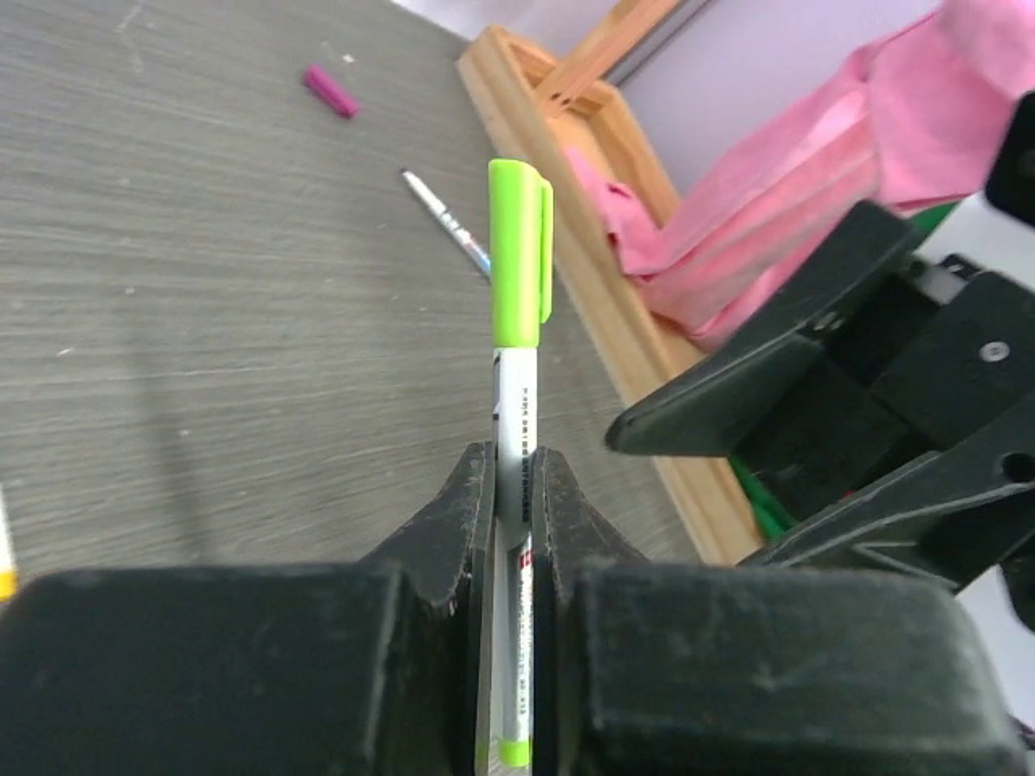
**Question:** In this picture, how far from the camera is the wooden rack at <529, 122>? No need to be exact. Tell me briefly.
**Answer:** Around 56 centimetres.

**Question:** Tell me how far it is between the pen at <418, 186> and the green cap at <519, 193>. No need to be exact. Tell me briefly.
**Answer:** Roughly 35 centimetres.

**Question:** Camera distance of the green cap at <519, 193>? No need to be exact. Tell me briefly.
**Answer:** Approximately 14 centimetres.

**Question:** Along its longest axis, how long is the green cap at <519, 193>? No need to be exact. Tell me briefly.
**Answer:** Roughly 4 centimetres.

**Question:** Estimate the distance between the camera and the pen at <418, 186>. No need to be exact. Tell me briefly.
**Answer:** The pen at <418, 186> sits about 47 centimetres away.

